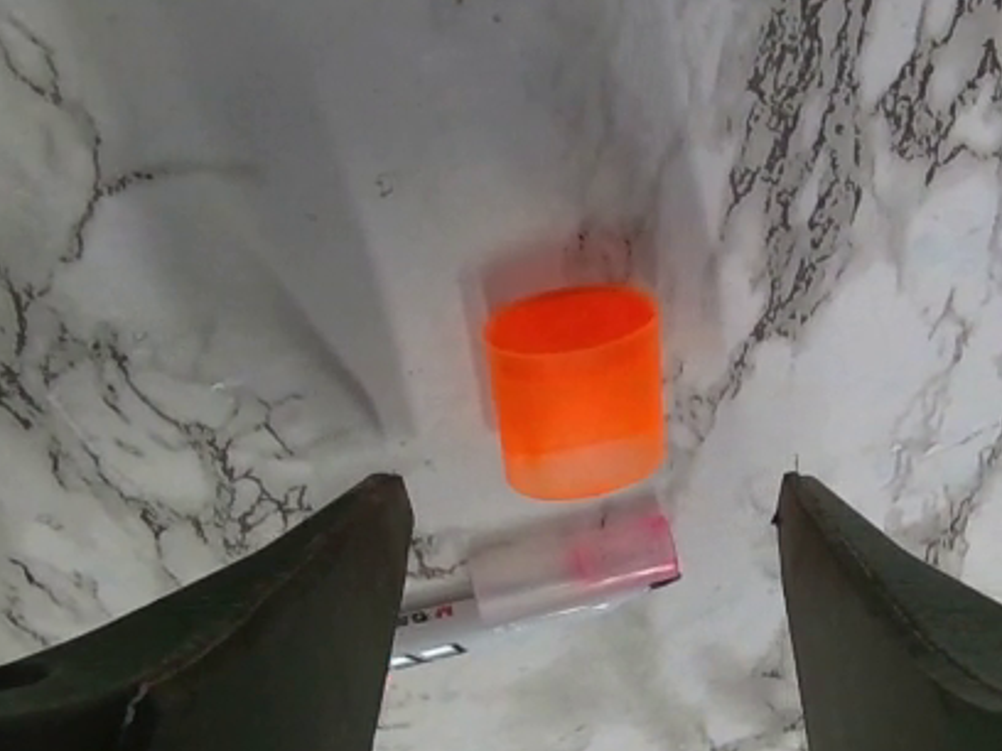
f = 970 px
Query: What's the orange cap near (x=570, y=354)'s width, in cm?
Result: 2.5 cm.
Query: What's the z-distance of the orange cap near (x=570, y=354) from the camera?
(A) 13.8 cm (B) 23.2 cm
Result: A
